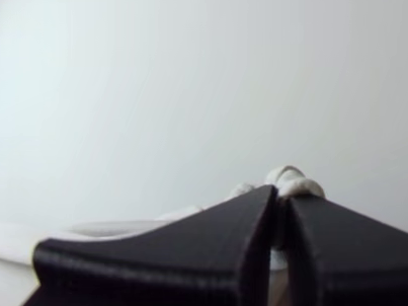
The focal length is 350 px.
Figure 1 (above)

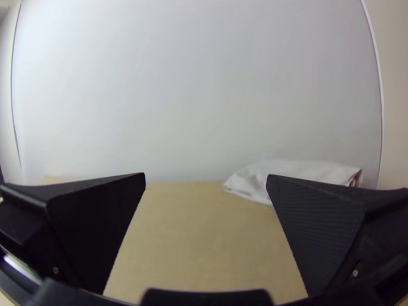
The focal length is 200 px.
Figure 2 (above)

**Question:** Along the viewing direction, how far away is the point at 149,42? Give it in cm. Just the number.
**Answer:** 55.1

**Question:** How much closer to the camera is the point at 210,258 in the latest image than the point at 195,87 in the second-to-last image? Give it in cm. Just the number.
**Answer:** 33.8

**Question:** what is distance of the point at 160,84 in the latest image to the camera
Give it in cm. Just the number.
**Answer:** 58.1

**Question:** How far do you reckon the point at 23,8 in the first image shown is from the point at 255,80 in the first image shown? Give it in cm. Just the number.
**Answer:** 77.0

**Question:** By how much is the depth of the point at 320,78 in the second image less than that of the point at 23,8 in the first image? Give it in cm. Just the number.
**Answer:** 37.8

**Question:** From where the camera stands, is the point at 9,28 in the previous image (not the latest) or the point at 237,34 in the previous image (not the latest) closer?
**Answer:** point at 237,34 in the previous image (not the latest)

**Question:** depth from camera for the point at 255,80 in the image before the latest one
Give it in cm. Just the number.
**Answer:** 55.9

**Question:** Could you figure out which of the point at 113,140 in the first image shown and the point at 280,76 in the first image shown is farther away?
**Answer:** point at 113,140 in the first image shown

